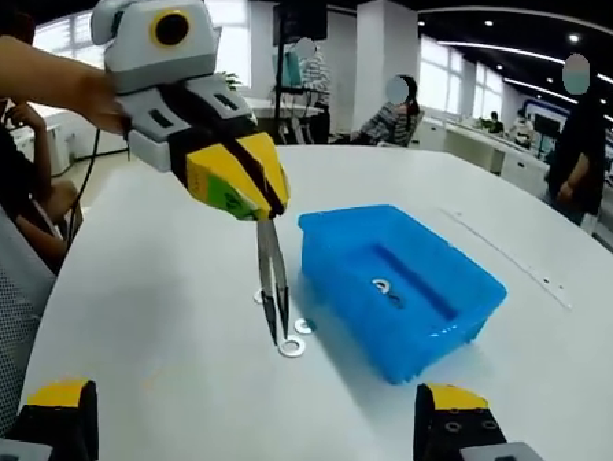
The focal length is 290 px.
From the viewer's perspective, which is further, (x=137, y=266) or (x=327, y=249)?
(x=137, y=266)

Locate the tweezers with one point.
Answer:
[272,273]

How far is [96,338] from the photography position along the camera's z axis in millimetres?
171

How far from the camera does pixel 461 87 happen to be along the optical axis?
495.5 cm

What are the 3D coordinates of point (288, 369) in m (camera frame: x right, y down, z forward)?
(-0.010, 0.094, 0.180)

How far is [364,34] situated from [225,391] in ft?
16.222

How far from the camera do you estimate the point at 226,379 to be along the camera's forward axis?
0.546 ft

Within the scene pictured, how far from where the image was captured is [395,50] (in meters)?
3.621

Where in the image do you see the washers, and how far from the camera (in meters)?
[291, 349], 0.197 meters

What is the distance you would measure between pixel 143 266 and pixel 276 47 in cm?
210.2

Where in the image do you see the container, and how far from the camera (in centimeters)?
(451, 312), 24.2 centimeters

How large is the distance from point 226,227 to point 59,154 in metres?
4.189

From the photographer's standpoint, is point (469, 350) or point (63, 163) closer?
point (469, 350)

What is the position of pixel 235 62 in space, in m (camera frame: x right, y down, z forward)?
(-0.968, -2.582, 3.783)

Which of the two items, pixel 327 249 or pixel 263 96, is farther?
pixel 263 96

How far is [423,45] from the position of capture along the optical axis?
4307 millimetres

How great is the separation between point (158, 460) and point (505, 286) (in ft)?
1.265

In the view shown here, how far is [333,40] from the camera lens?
408.4 centimetres

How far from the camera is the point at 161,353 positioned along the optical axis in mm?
174

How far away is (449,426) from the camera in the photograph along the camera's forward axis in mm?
67
